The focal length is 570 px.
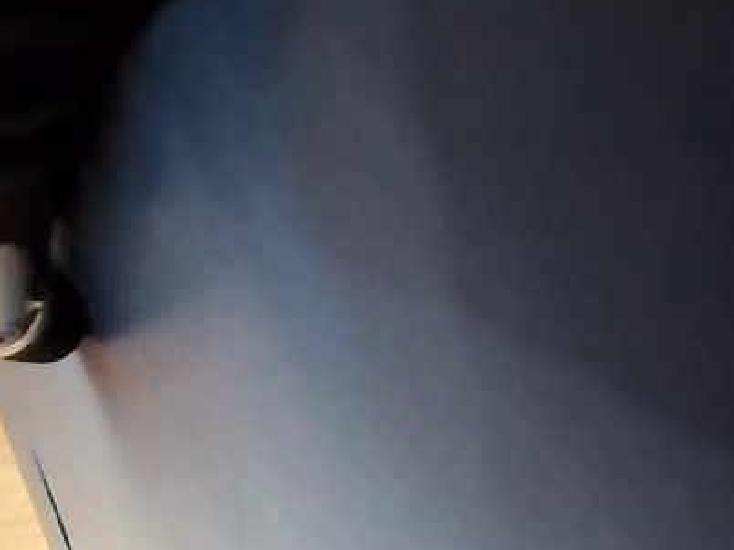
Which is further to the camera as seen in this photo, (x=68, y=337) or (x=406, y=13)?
(x=68, y=337)

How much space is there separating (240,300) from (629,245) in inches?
1.67

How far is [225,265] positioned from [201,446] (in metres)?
0.034

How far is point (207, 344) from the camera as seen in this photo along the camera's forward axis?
74 millimetres

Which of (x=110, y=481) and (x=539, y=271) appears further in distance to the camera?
(x=110, y=481)

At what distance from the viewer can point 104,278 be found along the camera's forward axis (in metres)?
0.089

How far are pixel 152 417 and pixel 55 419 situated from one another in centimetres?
5.4

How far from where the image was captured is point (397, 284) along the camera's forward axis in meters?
0.048

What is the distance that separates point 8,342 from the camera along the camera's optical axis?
0.086 metres

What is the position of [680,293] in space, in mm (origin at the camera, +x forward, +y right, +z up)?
(34, 18, -1)

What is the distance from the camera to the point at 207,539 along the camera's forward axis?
0.090 meters

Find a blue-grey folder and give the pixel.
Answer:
(512, 340)

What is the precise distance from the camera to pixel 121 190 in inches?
3.00

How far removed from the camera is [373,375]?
0.053 metres

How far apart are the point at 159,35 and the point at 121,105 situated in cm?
1.3

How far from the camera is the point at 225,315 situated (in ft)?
0.223

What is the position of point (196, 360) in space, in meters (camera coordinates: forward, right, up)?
(0.077, -0.023, -0.012)

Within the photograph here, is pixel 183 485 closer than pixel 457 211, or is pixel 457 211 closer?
pixel 457 211
